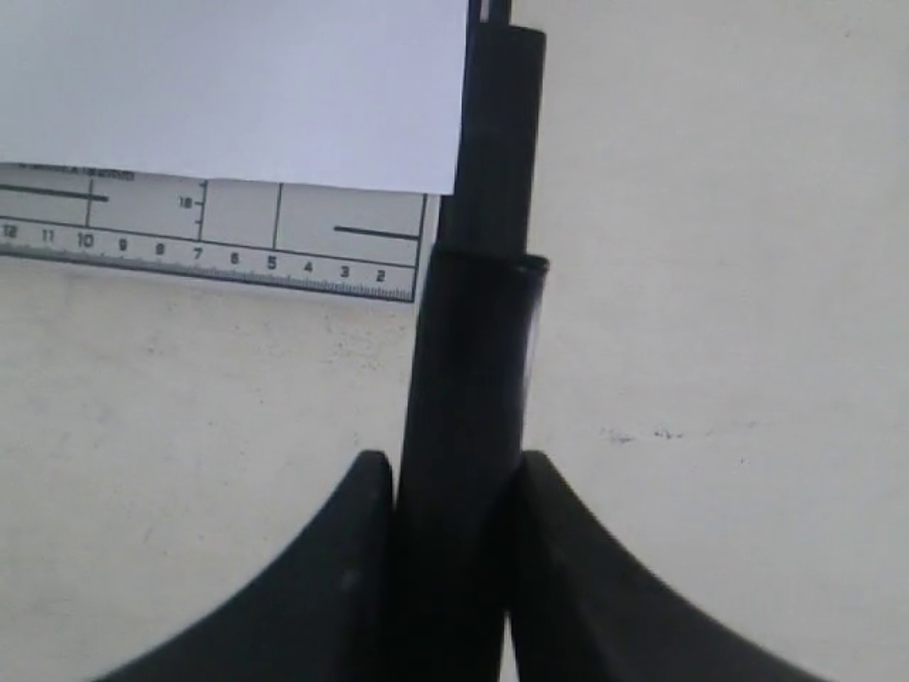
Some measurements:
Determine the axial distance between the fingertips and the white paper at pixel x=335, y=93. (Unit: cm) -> 10.2 cm
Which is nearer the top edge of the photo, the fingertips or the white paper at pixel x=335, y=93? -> the white paper at pixel x=335, y=93
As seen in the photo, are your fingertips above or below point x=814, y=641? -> above
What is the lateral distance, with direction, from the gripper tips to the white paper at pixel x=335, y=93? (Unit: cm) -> left by 3.1 cm
